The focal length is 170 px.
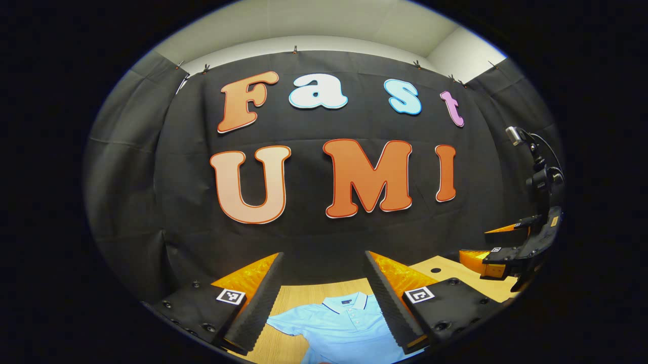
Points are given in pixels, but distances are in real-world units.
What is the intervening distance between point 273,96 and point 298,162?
0.325 meters

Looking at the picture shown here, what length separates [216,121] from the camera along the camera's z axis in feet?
1.704

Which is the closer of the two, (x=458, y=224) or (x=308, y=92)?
(x=308, y=92)

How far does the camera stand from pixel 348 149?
0.573 metres

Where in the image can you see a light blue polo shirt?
[338,326]

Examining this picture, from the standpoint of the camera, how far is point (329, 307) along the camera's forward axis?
43.5 cm

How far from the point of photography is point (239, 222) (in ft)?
1.850

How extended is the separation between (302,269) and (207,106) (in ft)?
2.995

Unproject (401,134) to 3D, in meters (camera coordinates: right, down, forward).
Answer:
(0.326, -0.240, 0.586)

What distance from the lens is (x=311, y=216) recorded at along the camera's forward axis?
1.907ft

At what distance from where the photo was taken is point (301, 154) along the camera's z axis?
565 mm

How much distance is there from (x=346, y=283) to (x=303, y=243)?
0.330 m

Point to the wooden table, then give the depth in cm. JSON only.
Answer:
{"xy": [295, 292], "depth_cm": 56.3}

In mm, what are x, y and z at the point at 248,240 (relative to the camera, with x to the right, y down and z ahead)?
(-303, 256, 571)

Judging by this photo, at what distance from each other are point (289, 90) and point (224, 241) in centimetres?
76.0

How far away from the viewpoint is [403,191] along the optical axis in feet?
1.954

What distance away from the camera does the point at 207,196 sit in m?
0.544

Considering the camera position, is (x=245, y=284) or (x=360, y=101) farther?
(x=360, y=101)

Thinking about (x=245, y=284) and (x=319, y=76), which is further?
(x=319, y=76)
